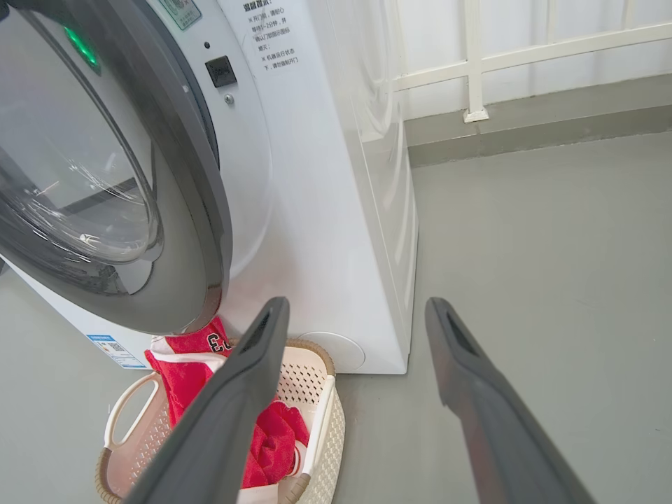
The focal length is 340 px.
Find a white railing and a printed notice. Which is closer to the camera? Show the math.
White railing: pixel (662, 33), depth ≈ 91.7 cm
Printed notice: pixel (279, 39), depth ≈ 26.9 cm
Depths: 26.9 < 91.7
Closer to the camera: printed notice
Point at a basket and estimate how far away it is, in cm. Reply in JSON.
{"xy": [307, 390], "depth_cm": 57.4}
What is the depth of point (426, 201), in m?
1.006
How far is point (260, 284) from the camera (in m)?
0.469
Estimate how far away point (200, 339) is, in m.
0.526
